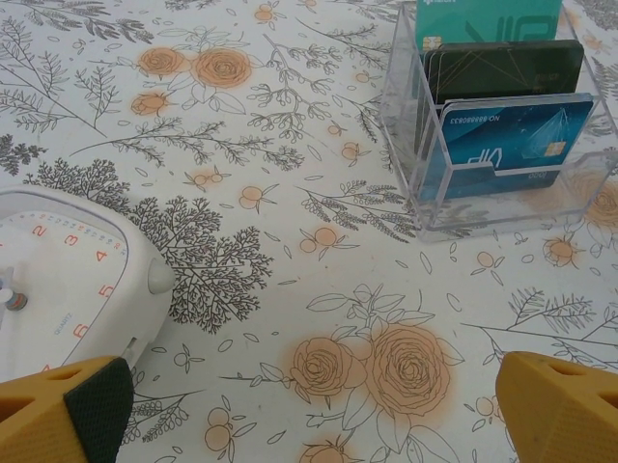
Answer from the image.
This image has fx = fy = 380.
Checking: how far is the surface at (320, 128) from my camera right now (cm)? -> Approx. 24.3 centimetres
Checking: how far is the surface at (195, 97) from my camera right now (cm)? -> Approx. 24.4 centimetres
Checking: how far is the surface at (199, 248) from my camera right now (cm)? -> Approx. 19.7 centimetres
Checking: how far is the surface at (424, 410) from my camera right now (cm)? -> Approx. 17.2 centimetres
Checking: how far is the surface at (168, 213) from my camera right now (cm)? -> Approx. 20.4 centimetres
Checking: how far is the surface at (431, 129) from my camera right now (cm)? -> Approx. 18.9 centimetres
